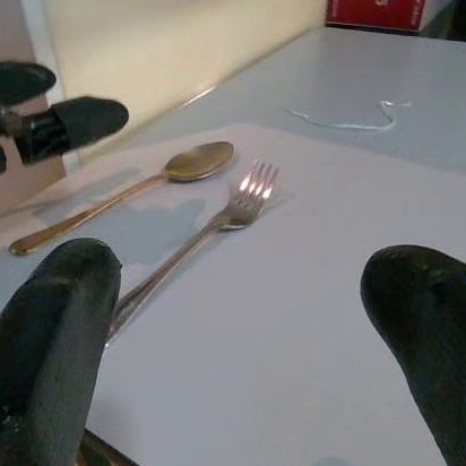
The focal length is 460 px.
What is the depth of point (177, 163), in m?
0.371
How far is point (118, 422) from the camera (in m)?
0.197
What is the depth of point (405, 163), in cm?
36.2
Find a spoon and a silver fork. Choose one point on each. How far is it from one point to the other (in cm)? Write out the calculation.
Spoon: at (196, 164), depth ≈ 36.7 cm
Silver fork: at (249, 200), depth ≈ 31.6 cm
Gap in the image plane ≈ 5.0 cm
Depth gap = 36.7 − 31.6 = 5.1 cm
Straight-line distance = √(gap in the image plane² + depth gap²) = √(5.0² + 5.1²) = 7.1 cm
